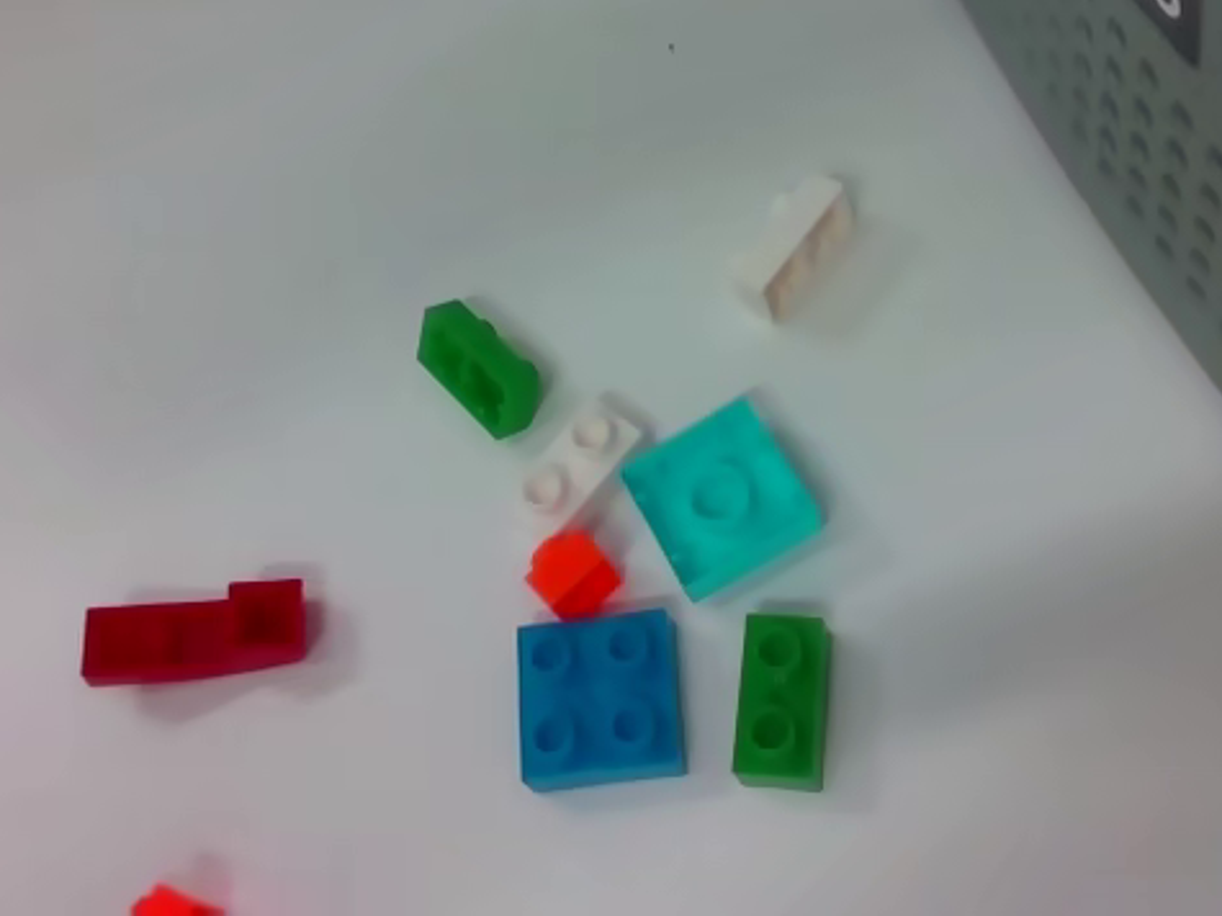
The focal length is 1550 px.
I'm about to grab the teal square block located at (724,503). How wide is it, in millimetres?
It's about 31 millimetres across.
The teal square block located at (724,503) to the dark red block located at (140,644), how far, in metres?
Around 0.129 metres.
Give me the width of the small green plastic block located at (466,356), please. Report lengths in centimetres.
Approximately 1.6 centimetres.
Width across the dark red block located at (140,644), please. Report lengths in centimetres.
About 1.6 centimetres, judging by the image.
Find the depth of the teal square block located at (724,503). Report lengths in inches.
About 12.6 inches.
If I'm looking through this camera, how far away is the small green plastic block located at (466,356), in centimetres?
About 34.8 centimetres.
